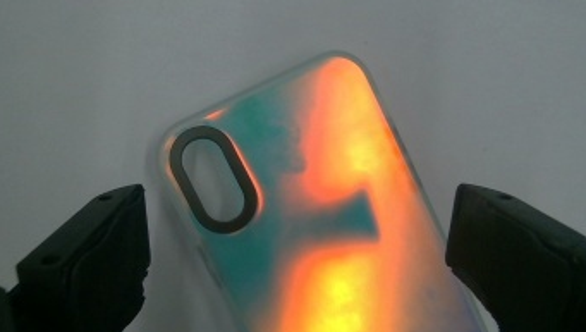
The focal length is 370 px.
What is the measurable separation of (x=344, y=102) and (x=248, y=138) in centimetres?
3.7

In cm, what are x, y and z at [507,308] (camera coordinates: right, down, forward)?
(4.3, 2.9, 7.7)

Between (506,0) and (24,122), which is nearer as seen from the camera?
(24,122)

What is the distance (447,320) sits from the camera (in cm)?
14.5

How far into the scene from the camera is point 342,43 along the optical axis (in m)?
0.137

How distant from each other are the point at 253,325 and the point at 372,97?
0.091 meters

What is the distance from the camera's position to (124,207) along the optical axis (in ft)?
0.250

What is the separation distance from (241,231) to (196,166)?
0.087 feet

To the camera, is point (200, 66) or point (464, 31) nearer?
point (200, 66)

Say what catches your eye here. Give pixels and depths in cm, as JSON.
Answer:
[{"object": "iridescent phone case", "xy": [329, 231], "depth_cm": 13.3}]

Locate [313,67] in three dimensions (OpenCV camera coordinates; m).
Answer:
(0.007, -0.034, 0.133)

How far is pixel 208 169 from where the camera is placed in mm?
123

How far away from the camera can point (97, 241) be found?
6.5cm

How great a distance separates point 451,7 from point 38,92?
0.487ft

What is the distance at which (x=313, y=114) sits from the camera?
0.133 meters

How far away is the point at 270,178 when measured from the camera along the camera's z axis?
0.128 metres

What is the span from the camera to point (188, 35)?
0.402 ft

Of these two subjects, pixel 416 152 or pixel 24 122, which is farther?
pixel 416 152
